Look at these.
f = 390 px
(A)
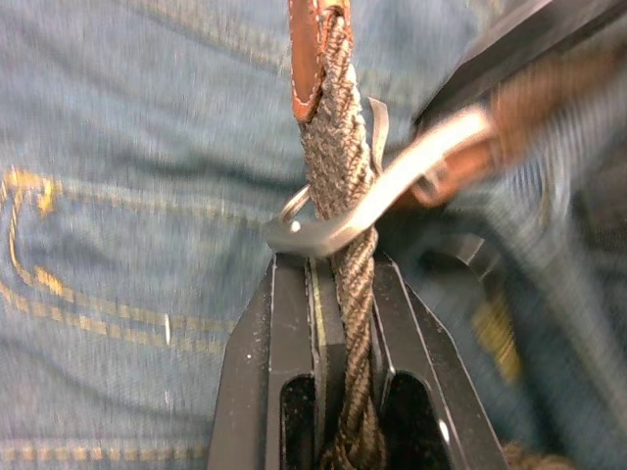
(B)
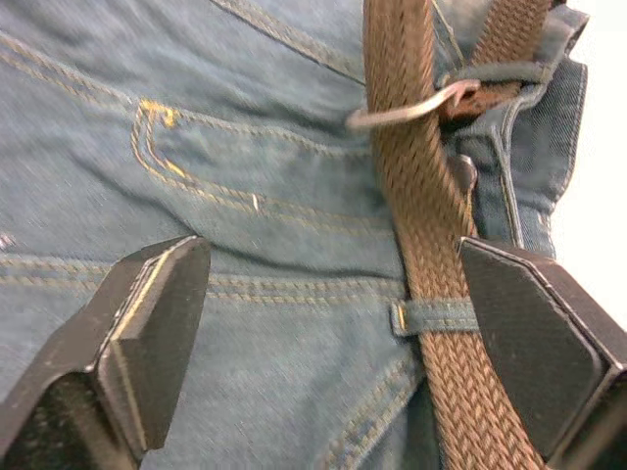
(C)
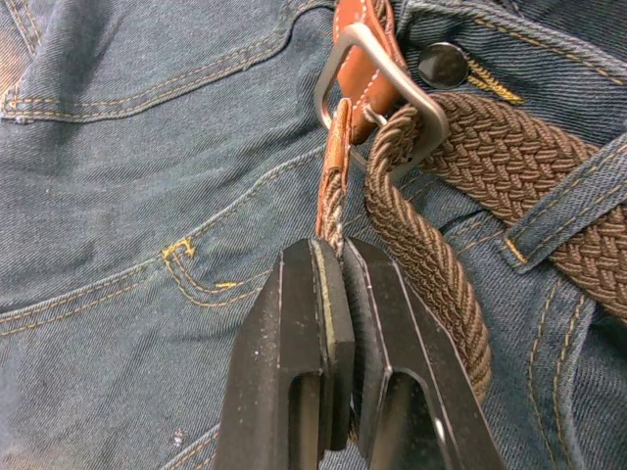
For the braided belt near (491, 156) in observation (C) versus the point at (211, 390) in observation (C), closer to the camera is the braided belt near (491, 156) in observation (C).
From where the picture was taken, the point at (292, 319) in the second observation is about 157 millimetres away.
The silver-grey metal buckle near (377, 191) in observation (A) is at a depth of 68 millimetres.
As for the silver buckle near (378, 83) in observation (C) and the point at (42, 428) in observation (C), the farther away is the point at (42, 428) in observation (C).
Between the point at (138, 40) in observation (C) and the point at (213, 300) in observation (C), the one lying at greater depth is the point at (138, 40) in observation (C).
